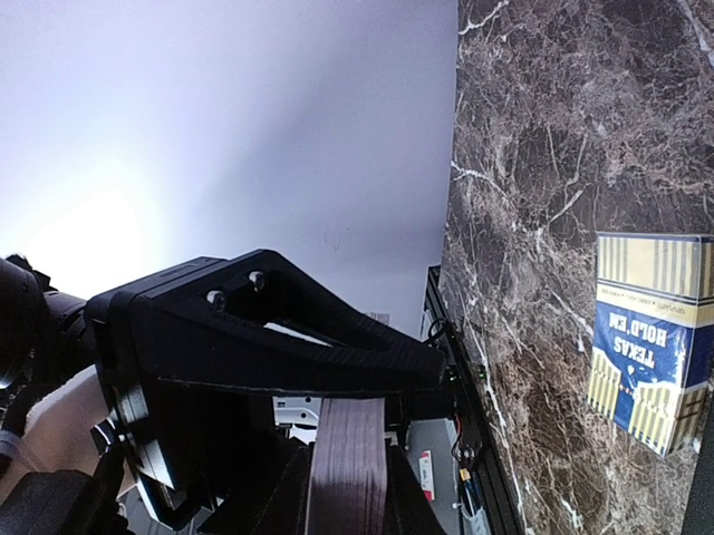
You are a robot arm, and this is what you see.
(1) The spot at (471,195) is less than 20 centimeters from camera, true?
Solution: No.
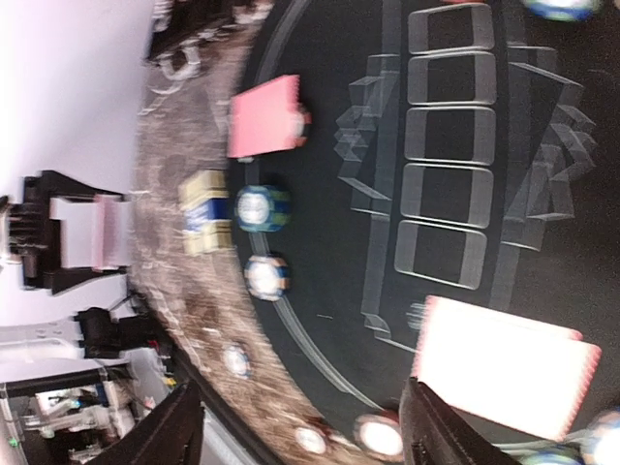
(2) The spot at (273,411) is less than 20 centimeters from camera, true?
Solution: No.
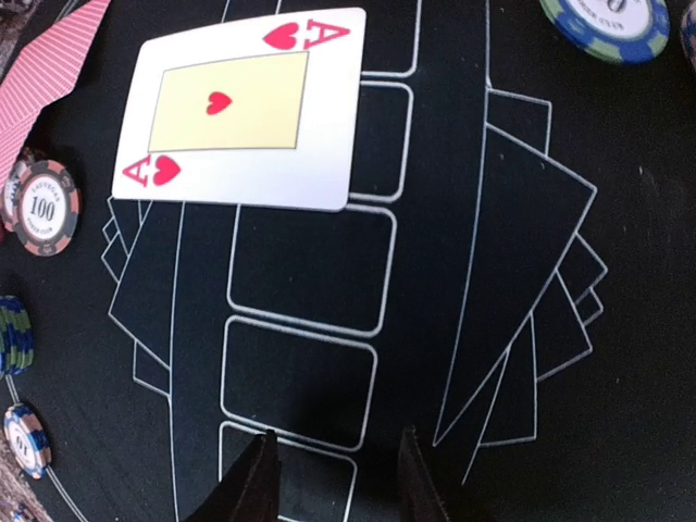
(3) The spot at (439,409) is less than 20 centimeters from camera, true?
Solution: Yes.
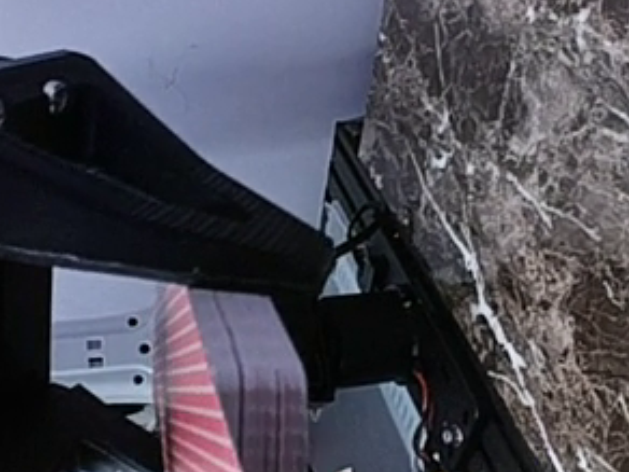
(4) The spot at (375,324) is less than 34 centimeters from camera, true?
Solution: No.
